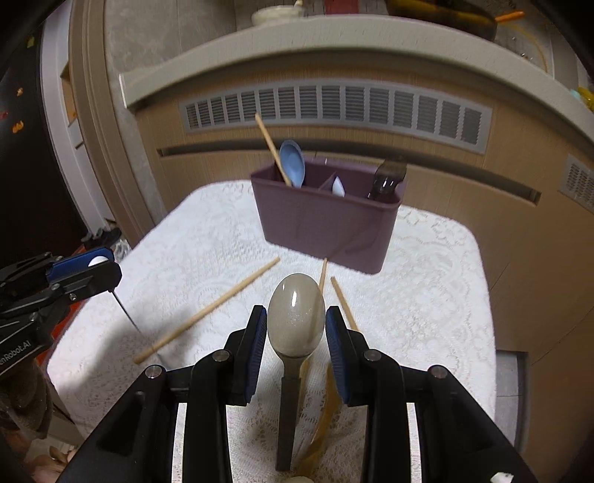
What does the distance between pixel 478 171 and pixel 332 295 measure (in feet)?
1.04

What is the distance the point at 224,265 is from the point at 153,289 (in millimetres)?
119

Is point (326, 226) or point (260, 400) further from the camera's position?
point (326, 226)

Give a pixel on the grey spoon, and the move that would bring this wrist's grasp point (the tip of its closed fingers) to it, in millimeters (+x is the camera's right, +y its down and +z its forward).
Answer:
(296, 316), offset (-1, -2, -10)

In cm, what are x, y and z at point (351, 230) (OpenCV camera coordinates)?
(6.2, -2.4, 24.9)

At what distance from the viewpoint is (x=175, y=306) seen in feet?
0.87

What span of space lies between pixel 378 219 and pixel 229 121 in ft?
1.14

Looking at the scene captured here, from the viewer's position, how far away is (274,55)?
267 mm

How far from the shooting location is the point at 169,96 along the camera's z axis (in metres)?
0.37

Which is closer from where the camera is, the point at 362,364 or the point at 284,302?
the point at 362,364

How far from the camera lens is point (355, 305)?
0.817 ft

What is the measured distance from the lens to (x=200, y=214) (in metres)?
0.42

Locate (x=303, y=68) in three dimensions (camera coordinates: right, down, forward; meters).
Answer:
(0.011, -0.288, 0.273)

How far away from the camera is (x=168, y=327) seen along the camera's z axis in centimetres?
24.0

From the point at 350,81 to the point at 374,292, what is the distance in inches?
11.94

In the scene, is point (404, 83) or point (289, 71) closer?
point (404, 83)

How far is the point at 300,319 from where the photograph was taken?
119mm

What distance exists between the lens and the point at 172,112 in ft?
1.31
